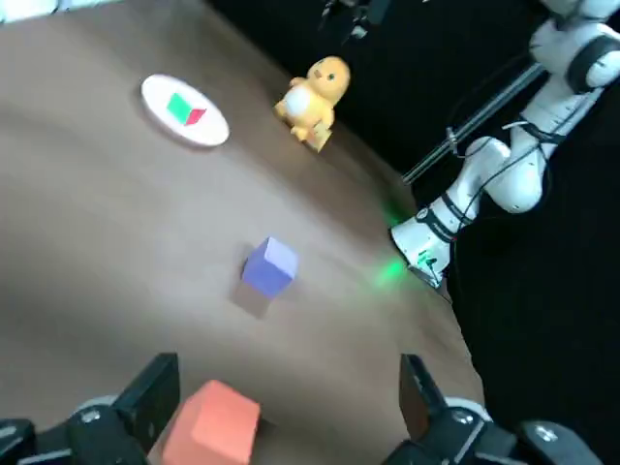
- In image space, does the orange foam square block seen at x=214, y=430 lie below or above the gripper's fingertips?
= below
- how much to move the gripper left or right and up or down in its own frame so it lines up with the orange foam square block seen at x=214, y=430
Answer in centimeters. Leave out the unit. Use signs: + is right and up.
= (-8.4, -15.1)
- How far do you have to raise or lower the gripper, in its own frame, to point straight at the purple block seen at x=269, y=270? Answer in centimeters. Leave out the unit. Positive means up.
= -5.2
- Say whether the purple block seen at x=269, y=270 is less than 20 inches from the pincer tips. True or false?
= true
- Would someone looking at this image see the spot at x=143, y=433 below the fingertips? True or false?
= true
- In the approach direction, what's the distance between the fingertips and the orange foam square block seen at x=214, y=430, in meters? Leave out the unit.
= 0.170
